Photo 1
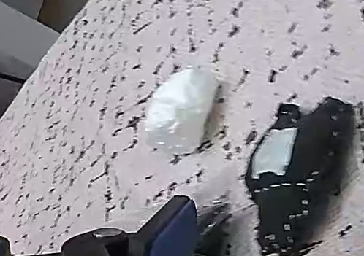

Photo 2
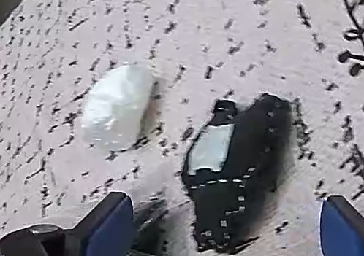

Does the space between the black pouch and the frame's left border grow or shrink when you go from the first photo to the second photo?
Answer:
Shrink.
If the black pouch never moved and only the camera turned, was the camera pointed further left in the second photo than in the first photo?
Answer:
No.
